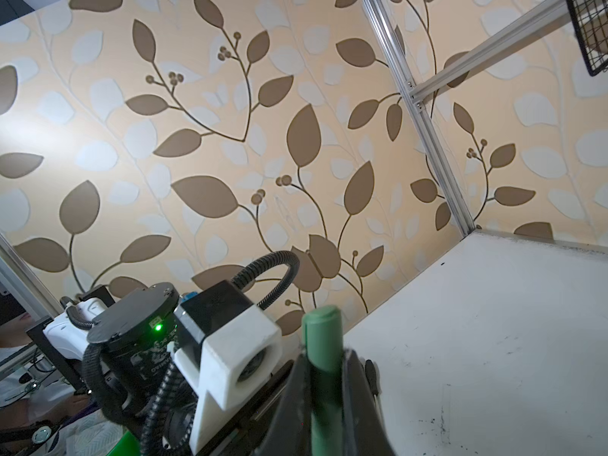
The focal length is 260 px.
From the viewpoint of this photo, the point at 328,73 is 0.68 metres away.
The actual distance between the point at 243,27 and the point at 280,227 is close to 0.48 metres.
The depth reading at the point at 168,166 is 0.64 metres.
